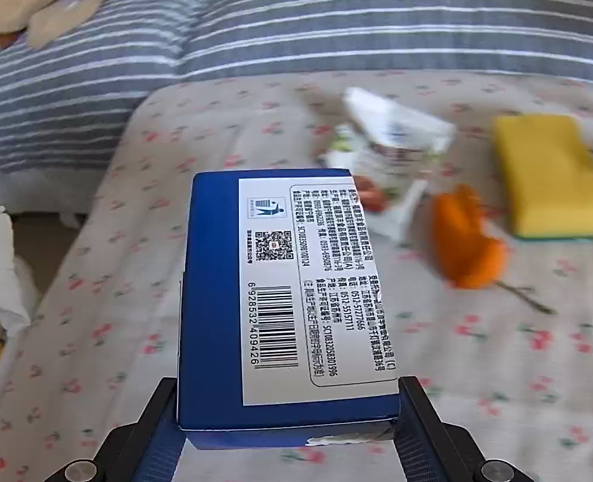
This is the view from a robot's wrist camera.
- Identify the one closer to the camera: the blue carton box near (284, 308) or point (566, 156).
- The blue carton box near (284, 308).
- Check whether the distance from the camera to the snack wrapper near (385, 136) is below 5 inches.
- No.
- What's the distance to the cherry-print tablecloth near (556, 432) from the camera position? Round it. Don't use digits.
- Six inches.
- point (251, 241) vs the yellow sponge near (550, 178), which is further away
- The yellow sponge near (550, 178).
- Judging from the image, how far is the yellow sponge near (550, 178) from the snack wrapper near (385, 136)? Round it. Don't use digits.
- Four inches.
